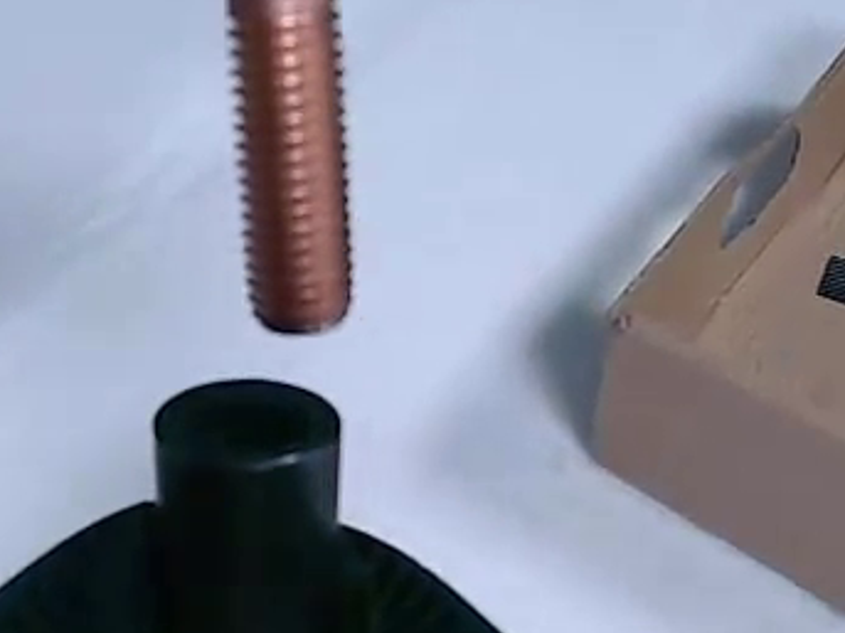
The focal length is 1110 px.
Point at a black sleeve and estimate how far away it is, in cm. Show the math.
Position in the image: (245, 535)
Opposite edges: (156, 568), (343, 564)
Size in the image = √((343 - 156)² + (568 - 564)²) = 187 px
Real size ≈ 2.3 cm
Depth = focal length · real size / size in the image = 1110 · 2.3 / 187 = 13.7 cm
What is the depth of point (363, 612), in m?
0.13
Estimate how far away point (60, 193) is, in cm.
42.0
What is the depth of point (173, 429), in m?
0.13
